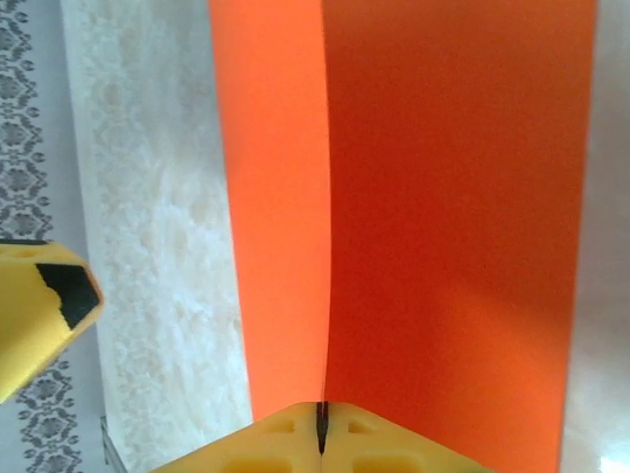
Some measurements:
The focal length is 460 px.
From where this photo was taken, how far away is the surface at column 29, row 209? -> Estimated at 62.8 centimeters.
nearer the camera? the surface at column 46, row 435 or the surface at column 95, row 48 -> I'd say the surface at column 95, row 48.
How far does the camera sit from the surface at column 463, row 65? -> 11.8 centimeters.
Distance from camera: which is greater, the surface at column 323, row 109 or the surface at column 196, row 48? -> The surface at column 196, row 48, it's more distant.
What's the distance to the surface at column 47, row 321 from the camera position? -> It's roughly 14.6 centimeters from the lens.
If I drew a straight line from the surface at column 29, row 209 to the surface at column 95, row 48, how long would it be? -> Best guess: 28.4 centimeters.
